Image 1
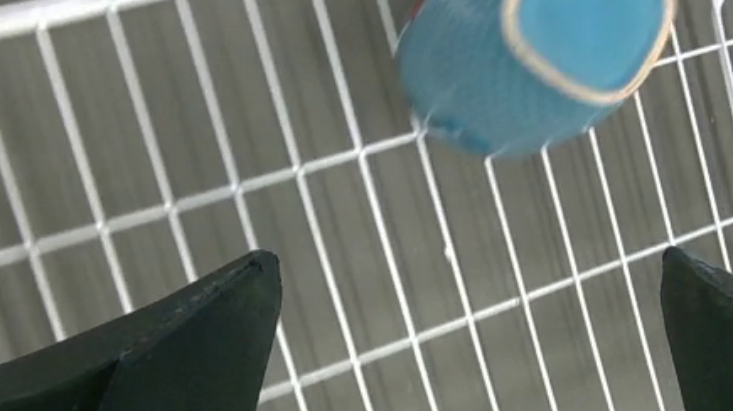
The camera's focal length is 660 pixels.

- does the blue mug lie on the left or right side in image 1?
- right
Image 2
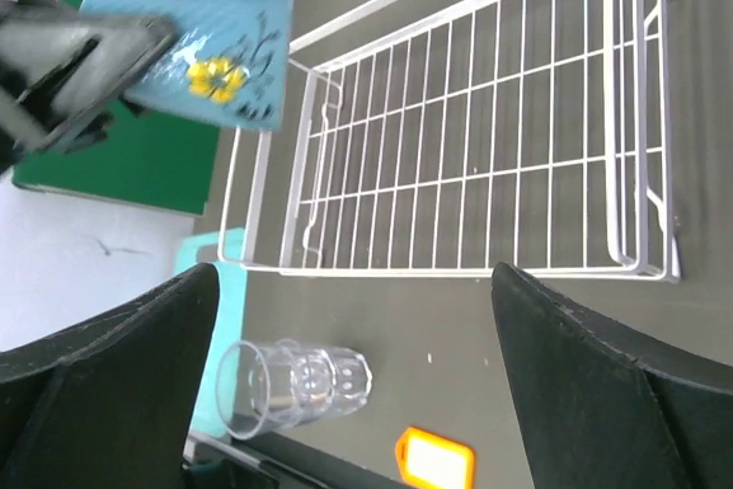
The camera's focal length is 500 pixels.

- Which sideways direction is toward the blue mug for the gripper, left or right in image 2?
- left
